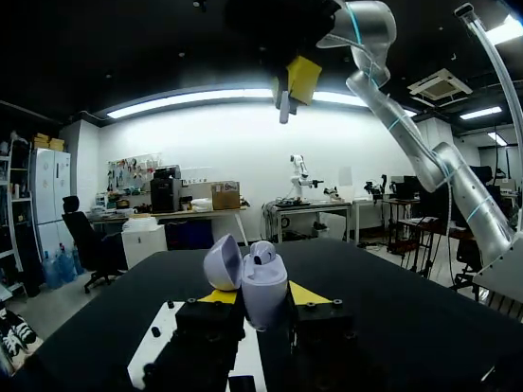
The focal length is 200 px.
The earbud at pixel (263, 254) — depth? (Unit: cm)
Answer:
approx. 11.0 cm
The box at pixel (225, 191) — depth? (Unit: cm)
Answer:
approx. 243.8 cm
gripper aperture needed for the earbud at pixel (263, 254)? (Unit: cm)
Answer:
approx. 1.4 cm
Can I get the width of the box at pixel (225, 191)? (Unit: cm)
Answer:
approx. 33.2 cm
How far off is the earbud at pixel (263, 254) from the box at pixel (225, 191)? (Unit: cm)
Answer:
approx. 239.5 cm
